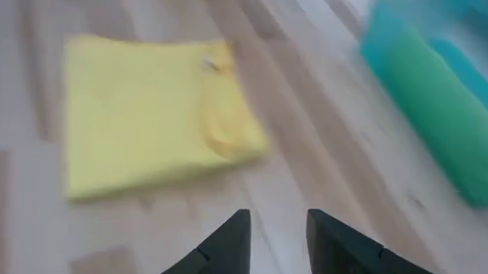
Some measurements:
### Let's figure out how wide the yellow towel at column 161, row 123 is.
15.6 cm

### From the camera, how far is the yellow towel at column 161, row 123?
25.5 cm

